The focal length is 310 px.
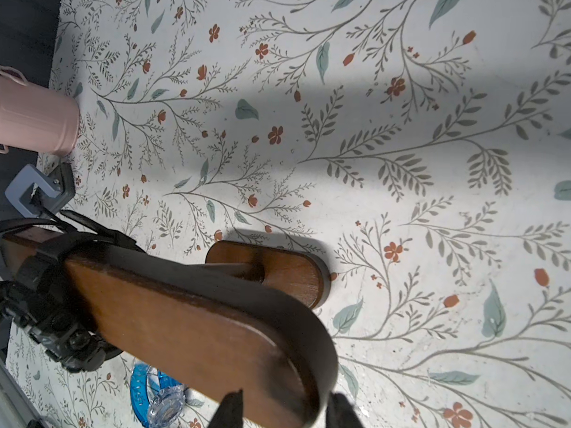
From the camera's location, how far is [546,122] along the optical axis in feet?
0.622

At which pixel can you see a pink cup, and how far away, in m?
(21, 112), 0.432 m

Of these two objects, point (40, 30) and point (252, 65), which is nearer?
point (252, 65)

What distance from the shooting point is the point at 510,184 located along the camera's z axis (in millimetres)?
196

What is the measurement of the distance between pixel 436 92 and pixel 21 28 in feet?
2.321

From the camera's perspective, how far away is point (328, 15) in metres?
0.275

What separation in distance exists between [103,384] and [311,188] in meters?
0.382

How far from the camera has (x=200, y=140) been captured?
1.134ft

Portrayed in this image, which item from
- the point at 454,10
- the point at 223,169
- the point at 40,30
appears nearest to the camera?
the point at 454,10

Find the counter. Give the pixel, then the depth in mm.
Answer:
[483,248], 200 mm

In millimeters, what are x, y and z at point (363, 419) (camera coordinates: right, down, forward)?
(59, 146, 229)

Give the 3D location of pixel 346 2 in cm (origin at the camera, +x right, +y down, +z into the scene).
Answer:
(5.0, -16.1, 26.7)

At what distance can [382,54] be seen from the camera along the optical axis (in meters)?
0.247

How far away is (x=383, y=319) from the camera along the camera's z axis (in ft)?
0.750

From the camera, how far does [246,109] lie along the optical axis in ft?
1.033

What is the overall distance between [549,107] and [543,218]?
0.204 feet

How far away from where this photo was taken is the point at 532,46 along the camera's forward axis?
0.197 metres

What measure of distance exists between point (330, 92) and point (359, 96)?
0.089 feet

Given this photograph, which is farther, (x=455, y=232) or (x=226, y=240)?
(x=226, y=240)
